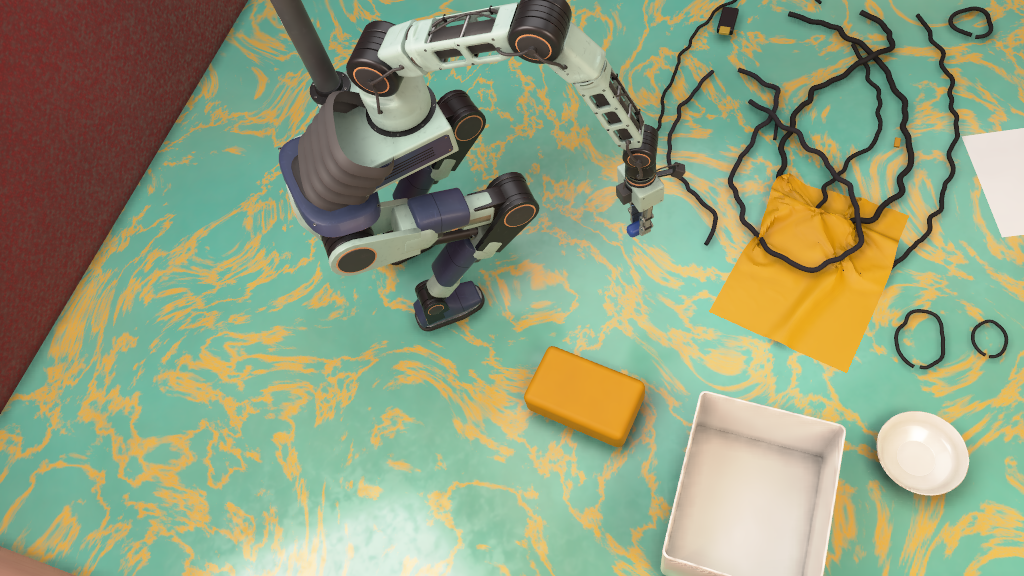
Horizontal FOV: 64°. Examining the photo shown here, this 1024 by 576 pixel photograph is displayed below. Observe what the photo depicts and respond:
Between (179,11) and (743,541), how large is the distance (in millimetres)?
2245

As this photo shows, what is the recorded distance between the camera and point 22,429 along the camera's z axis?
222.5 centimetres

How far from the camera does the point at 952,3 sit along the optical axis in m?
2.426

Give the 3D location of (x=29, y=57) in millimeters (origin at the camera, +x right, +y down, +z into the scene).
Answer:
(-1238, -591, 2099)

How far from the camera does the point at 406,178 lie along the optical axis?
2.095 metres

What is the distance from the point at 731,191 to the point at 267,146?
4.635 feet

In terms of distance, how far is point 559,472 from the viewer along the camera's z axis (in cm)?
196.1

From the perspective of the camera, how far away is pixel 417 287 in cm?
210.8

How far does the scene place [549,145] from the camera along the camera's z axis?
7.882 ft

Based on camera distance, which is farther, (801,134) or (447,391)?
(801,134)

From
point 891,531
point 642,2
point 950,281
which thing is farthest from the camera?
point 642,2

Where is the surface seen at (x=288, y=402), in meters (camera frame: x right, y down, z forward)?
(-0.587, 0.300, 2.147)

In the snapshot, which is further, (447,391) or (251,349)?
(251,349)

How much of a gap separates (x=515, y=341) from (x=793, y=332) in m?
0.697

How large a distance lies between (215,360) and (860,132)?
74.24 inches

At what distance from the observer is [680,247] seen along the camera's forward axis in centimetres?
218.8

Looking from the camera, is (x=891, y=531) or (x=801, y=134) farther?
(x=801, y=134)

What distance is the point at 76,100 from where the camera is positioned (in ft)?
7.442

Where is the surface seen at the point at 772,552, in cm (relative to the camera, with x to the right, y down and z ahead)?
(57.4, 58.3, 180.2)

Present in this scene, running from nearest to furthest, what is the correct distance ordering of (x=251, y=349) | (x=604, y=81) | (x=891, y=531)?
1. (x=604, y=81)
2. (x=891, y=531)
3. (x=251, y=349)

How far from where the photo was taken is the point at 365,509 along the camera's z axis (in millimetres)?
1988

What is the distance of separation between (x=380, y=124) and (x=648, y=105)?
3.397 feet

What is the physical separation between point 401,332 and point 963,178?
5.065ft
